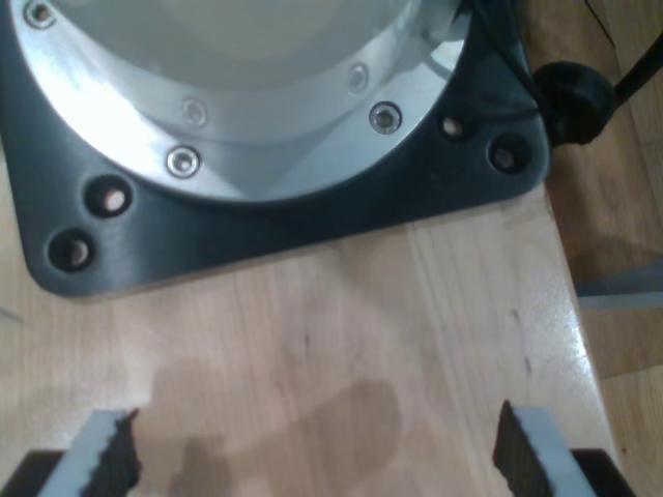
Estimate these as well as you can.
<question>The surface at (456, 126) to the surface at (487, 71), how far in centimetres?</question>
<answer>About 1.9 cm.</answer>
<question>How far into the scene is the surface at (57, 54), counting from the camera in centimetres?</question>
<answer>About 16.4 cm.</answer>
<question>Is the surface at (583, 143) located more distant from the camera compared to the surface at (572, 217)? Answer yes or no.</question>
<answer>No.</answer>
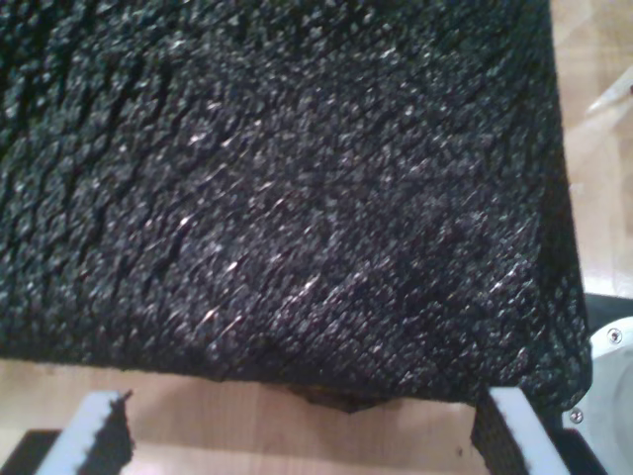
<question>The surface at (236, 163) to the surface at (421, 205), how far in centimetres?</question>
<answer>About 8.3 cm.</answer>
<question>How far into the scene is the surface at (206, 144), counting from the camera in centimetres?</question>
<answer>About 26.3 cm.</answer>
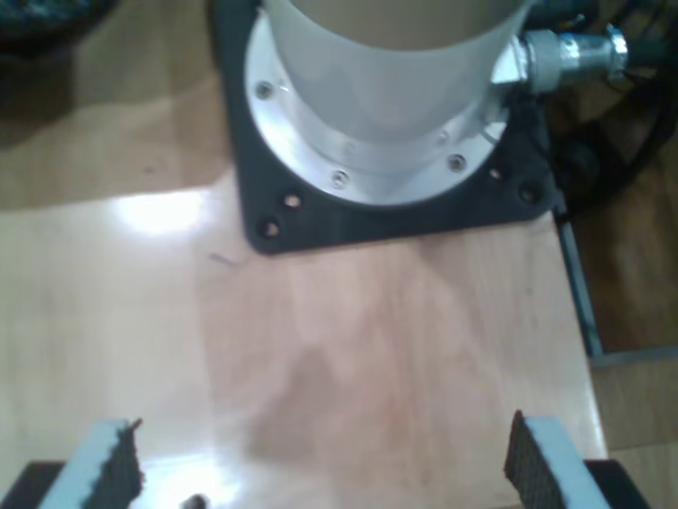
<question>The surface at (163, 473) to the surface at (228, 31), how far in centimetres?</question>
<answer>About 20.6 cm.</answer>
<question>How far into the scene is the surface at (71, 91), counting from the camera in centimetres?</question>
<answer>About 31.1 cm.</answer>
